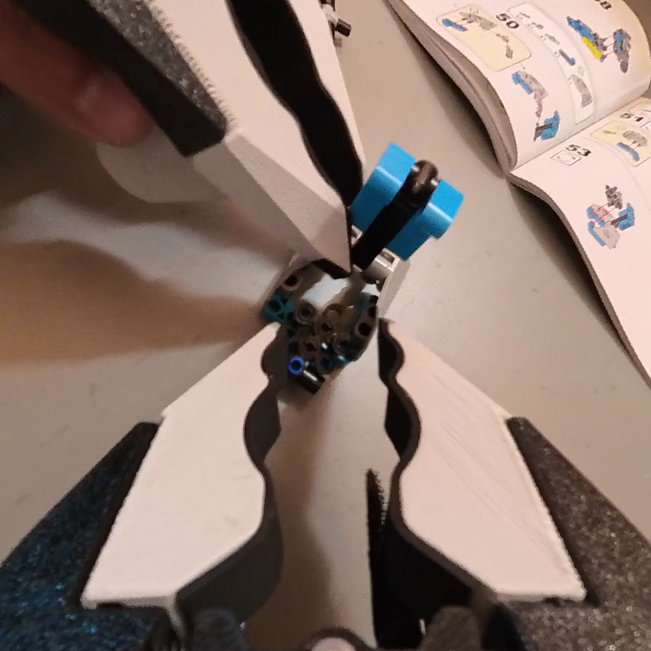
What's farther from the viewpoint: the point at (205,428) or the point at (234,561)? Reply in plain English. I'd go with the point at (205,428).
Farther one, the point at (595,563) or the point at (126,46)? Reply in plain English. I think the point at (126,46).
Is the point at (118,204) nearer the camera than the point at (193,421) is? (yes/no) No
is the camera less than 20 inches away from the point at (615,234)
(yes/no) Yes
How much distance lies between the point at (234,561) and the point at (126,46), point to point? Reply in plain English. Best guess: 3.5 inches.
